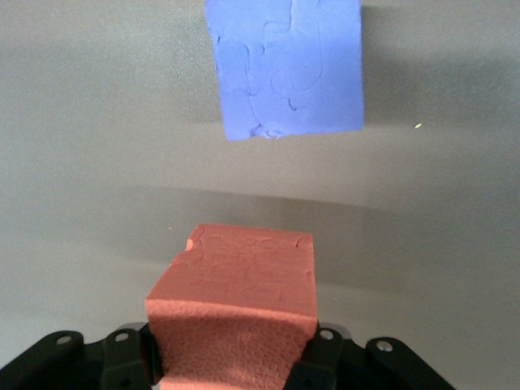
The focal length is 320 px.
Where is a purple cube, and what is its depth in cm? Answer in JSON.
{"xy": [283, 67], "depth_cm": 13.2}
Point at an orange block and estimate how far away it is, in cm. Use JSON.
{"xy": [236, 305], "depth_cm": 10.9}
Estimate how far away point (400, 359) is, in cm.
10.0
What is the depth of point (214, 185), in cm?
22.1
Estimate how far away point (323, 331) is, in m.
0.116
